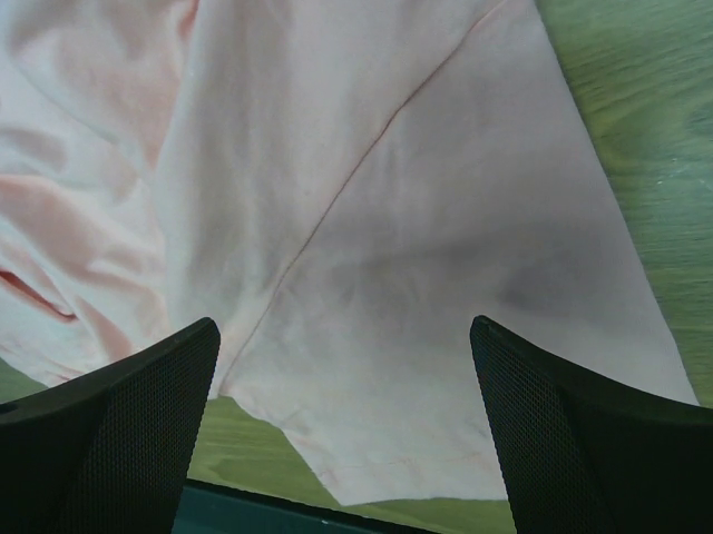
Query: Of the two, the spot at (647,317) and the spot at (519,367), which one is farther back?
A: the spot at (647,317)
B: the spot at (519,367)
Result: A
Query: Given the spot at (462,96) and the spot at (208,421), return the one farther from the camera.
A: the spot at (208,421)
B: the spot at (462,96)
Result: A
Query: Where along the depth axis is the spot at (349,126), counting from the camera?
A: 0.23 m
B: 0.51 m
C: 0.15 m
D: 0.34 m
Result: C
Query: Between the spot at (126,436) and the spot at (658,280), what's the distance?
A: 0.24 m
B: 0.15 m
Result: B
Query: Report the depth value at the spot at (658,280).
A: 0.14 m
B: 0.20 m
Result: A
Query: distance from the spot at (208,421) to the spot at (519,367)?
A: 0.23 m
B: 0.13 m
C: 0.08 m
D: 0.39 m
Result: A
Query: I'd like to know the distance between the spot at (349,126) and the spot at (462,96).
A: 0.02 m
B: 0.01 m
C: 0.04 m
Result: C
